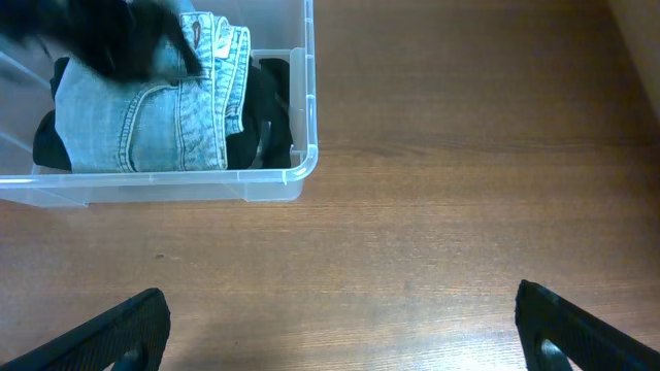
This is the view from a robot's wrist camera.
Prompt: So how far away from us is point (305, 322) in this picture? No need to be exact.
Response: 16 inches.

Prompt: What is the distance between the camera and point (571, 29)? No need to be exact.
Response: 22 inches.

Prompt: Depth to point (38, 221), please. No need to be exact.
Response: 17 inches.

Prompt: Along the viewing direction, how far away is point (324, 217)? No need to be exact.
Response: 17 inches.

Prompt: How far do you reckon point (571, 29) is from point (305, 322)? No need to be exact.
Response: 25 inches.

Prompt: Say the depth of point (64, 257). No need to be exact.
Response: 16 inches.

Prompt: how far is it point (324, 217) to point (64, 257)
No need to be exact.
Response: 13 inches.

